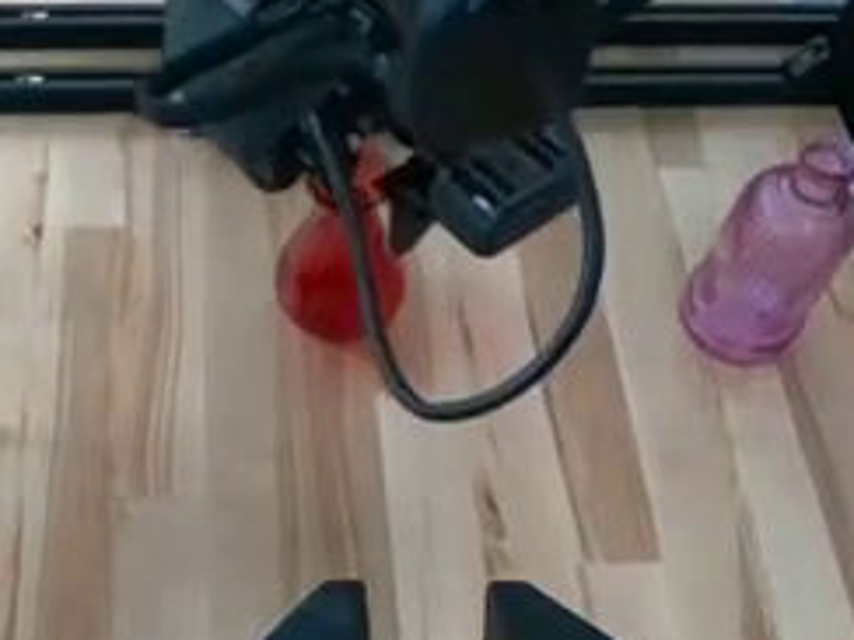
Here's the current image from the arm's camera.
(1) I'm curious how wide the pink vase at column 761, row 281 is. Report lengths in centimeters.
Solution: About 5.9 centimeters.
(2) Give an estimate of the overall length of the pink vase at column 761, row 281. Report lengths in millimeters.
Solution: Roughly 129 millimeters at its longest.
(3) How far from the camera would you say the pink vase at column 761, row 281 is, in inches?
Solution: The pink vase at column 761, row 281 sits about 22.6 inches away.
